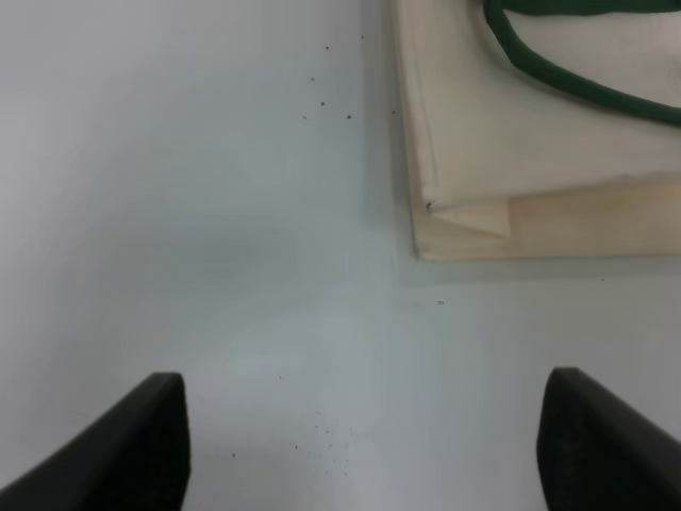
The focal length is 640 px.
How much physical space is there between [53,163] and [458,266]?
26.6cm

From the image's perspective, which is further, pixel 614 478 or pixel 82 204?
pixel 82 204

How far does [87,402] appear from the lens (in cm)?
33.6

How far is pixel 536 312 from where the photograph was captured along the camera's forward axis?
0.37 meters

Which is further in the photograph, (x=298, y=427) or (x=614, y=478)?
(x=298, y=427)

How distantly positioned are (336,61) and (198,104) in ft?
0.34

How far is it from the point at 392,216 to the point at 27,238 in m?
0.22

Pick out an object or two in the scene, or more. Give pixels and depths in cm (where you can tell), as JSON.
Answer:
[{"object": "flat folded bag", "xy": [553, 161]}, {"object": "tabletop", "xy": [213, 213], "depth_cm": 40.0}]

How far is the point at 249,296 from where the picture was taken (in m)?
0.37

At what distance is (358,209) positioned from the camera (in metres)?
0.40

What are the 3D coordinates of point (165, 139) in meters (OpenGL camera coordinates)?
(-0.120, 0.080, -0.431)

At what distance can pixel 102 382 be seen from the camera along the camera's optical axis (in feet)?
1.12

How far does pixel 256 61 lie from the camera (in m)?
0.47

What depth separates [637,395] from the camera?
13.42 inches

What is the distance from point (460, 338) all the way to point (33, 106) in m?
0.33

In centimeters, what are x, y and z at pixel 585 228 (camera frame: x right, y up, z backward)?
(14.2, 1.9, -38.5)

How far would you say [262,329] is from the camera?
0.36 meters
